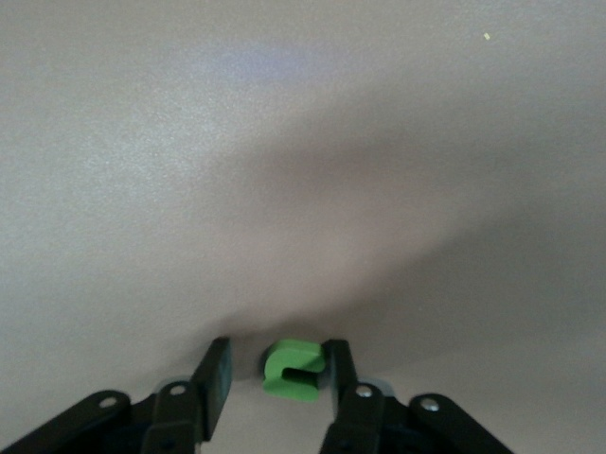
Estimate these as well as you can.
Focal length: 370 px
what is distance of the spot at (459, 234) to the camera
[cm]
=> 14.5 centimeters
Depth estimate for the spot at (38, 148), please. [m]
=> 0.142 meters
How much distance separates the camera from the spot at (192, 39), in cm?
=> 13.3 centimeters
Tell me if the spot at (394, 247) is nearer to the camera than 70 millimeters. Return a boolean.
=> False
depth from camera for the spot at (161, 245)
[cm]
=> 14.9 centimeters
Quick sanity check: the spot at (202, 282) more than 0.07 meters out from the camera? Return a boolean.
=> True
